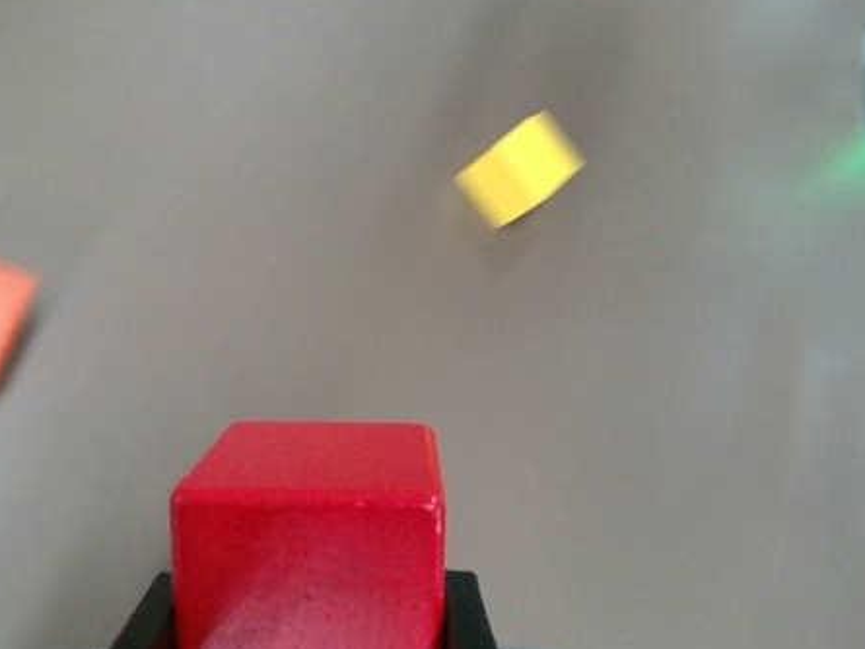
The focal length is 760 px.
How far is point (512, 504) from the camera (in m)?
0.484
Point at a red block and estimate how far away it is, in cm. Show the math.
Position in the image: (308, 523)
Opposite edges: (175, 581), (442, 581)
Apparent size = 442 − 175 = 267 px
True size ≈ 4.8 cm
Depth = focal length × true size / apparent size = 760 × 4.8 / 267 = 13.7 cm
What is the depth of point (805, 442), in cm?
63.1
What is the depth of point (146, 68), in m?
0.457
